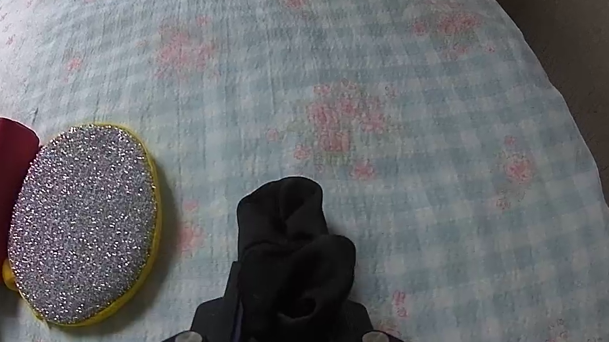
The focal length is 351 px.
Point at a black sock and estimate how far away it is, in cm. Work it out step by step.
Pixel: (293, 275)
Opposite edges: (237, 288), (349, 293)
Size in pixels = √((349 − 237)² + (293 − 288)²) = 112 px
Physical size ≈ 3.3 cm
Distance from the camera = focal length × physical size ÷ size in pixels = 351 × 3.3 ÷ 112 = 10.3 cm
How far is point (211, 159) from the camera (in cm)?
17.2
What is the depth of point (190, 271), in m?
0.15
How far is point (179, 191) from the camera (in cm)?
16.9
